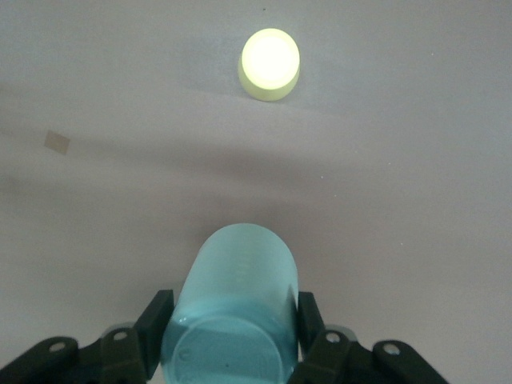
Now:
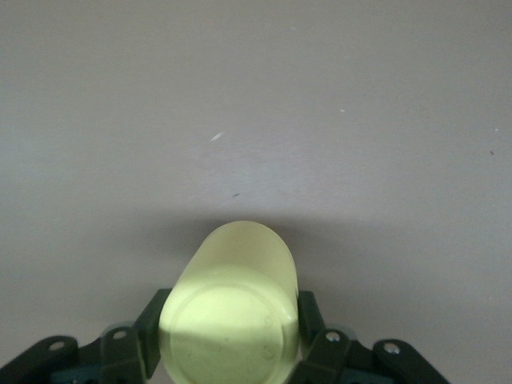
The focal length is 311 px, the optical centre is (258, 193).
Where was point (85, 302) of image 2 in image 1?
[168, 74]
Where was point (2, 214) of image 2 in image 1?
[114, 12]
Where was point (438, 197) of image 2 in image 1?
[382, 21]
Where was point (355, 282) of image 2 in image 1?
[326, 71]
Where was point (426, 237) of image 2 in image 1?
[371, 46]
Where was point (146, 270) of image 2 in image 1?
[205, 56]
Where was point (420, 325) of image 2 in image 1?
[359, 99]
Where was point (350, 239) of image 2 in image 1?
[327, 44]
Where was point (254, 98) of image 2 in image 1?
out of view
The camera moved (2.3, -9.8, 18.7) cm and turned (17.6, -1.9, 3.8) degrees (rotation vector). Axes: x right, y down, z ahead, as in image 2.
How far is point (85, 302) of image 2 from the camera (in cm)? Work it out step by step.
Same point in image 1: (168, 74)
Lens distortion: small
With the camera's turn undone = (168, 74) rotated by (-17.6, 1.9, -3.8) degrees = (180, 181)
Disparity in y = 181 − 302 = -121 px
Pixels from centre = 181 − 193 = -12 px
Depth = (focal length × move down − pixels from centre × move ahead) ÷ disparity = (311 × (-9.8) − (-12) × 18.7) ÷ (-121) = (-3047.8 − (-224.4)) ÷ (-121) = -2823.4 ÷ (-121) = 23.3 cm
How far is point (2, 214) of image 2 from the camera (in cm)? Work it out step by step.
Same point in image 1: (114, 12)
Lens distortion: small
With the camera's turn undone = (114, 12) rotated by (-17.6, 1.9, -3.8) degrees = (134, 133)
Disparity in x = 134 − 2 = 132 px
Pixels from centre = 134 − 258 = -124 px
Depth = (focal length × move right − pixels from centre × move ahead) ÷ disparity = (311 × 2.3 − (-124) × 18.7) ÷ 132 = (715.3 − (-2318.8)) ÷ 132 = 3034.1 ÷ 132 = 23.0 cm
